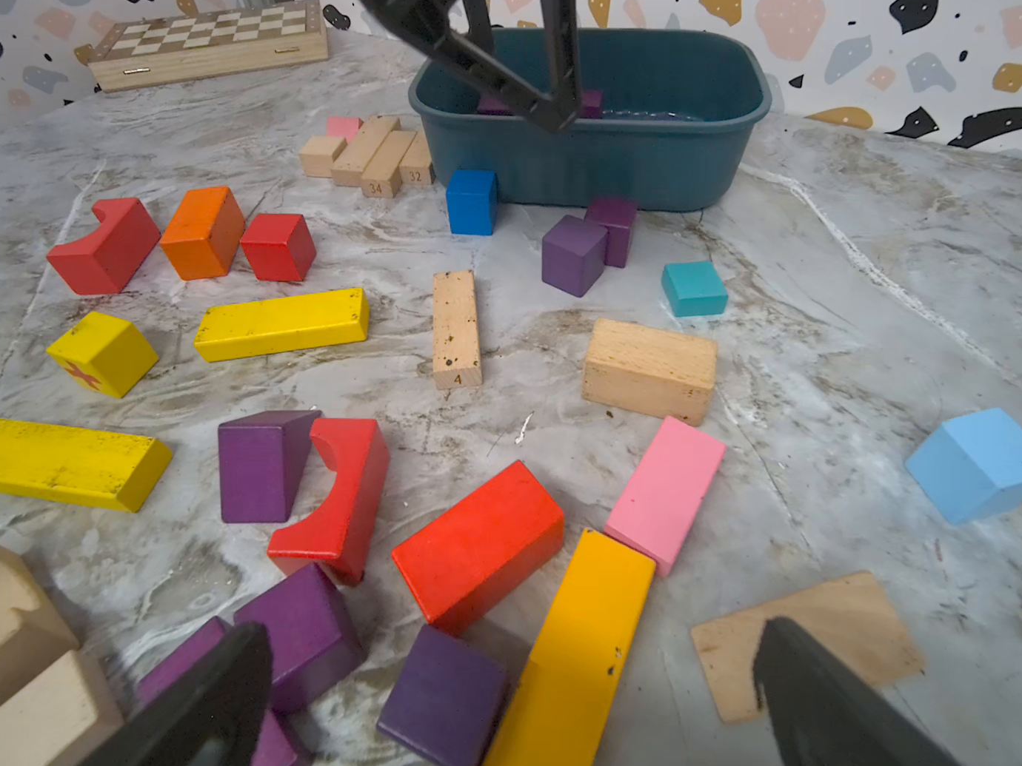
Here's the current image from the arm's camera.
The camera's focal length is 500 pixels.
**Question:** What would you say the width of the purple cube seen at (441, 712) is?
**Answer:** About 3.2 cm.

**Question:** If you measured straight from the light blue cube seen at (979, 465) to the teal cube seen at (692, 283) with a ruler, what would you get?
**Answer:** About 14.6 cm.

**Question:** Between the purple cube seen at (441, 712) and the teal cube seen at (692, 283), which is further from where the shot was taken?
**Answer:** The teal cube.

